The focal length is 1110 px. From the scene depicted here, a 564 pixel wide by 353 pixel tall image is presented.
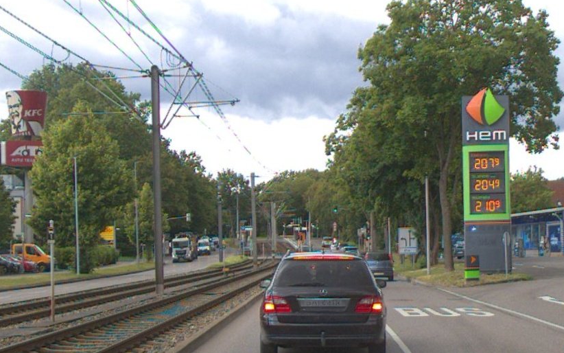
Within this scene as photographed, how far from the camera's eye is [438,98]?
164 feet

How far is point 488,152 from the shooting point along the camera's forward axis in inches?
1906

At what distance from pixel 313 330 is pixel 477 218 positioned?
35.0 m

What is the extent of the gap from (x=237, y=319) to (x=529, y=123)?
1306 inches

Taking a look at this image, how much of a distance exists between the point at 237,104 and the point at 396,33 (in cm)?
1705

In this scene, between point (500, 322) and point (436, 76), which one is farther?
point (436, 76)

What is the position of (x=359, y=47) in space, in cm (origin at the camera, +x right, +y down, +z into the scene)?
(363, -566, 5160)

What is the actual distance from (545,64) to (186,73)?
64.4 ft

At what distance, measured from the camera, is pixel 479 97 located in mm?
48597

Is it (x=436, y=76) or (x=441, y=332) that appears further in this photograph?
(x=436, y=76)

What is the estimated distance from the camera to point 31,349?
16.8m

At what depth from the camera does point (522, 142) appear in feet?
180

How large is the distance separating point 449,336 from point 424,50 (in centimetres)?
3050

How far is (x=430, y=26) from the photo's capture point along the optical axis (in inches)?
2218

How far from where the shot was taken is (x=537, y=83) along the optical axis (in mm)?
51550

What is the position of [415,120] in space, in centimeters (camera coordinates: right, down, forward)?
(623, -249, 5157)

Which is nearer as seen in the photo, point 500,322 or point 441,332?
point 441,332

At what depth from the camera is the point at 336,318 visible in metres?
14.2

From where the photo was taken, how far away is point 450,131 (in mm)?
54179

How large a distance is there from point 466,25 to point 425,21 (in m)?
2.69

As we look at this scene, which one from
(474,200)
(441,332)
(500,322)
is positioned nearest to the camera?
(441,332)

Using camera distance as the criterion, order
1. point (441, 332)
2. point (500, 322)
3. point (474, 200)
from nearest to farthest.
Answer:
point (441, 332), point (500, 322), point (474, 200)

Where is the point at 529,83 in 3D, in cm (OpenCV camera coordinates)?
(1244, -446, 5552)
